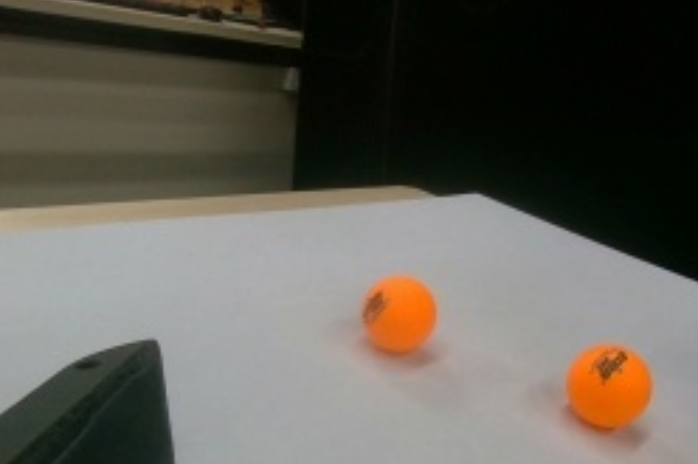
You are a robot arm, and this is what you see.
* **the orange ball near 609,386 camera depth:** 278 millimeters
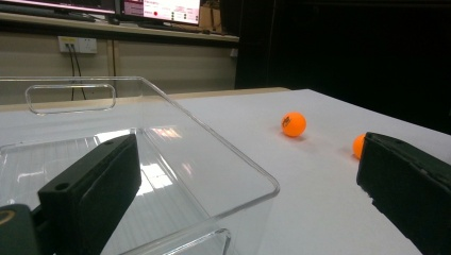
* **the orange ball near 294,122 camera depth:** 362 millimeters
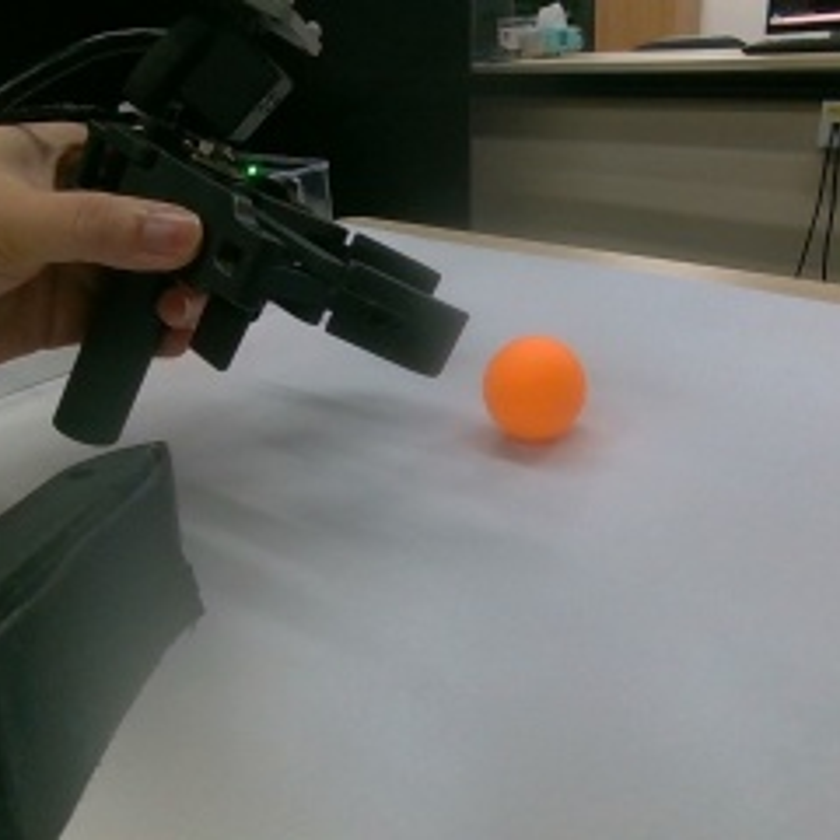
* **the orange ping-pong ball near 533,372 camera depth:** 279 millimeters
